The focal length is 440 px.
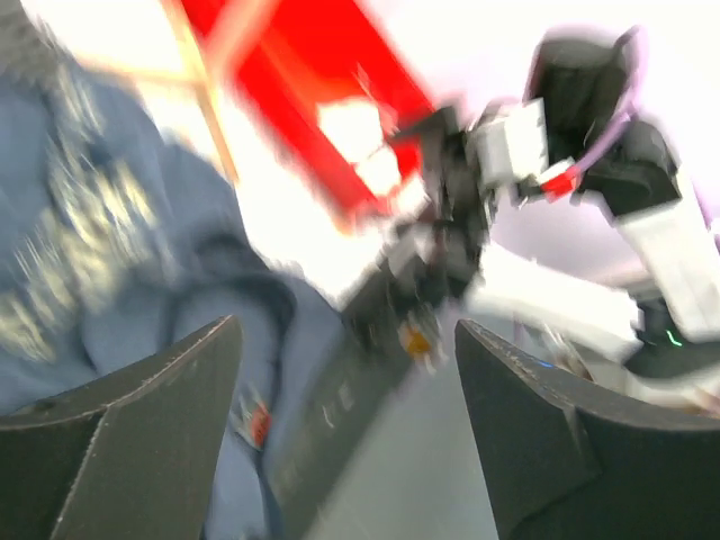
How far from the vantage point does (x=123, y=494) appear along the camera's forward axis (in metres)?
0.074

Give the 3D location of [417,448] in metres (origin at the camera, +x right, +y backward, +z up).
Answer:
(0.089, -0.583, -0.231)

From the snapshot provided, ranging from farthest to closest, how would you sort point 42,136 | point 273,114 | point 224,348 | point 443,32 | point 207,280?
point 443,32 > point 273,114 > point 207,280 > point 42,136 > point 224,348

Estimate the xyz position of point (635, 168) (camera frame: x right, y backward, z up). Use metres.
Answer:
(0.232, -0.356, 0.086)

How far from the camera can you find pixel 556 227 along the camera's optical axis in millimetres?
780

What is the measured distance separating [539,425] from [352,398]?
1.569 ft

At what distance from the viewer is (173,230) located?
396 millimetres

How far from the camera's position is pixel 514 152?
293 mm

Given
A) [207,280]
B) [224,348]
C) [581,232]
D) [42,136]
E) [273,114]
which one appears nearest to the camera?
[224,348]

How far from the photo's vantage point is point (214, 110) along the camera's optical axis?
55.4 cm

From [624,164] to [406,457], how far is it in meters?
0.416

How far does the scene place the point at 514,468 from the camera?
0.103 metres

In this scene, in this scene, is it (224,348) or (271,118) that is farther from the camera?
(271,118)

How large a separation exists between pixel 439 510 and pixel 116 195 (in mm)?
525

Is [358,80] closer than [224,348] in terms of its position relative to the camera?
No

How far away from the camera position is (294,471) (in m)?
0.470

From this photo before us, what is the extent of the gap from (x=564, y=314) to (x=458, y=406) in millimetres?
228

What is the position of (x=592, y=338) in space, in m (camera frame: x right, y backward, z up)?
(0.282, -0.511, -0.075)

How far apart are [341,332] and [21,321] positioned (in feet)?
1.125

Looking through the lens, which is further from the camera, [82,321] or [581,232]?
[581,232]

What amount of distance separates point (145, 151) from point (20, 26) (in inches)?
4.78

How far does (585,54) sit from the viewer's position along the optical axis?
0.333 m

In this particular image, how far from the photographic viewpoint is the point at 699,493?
2.08 inches
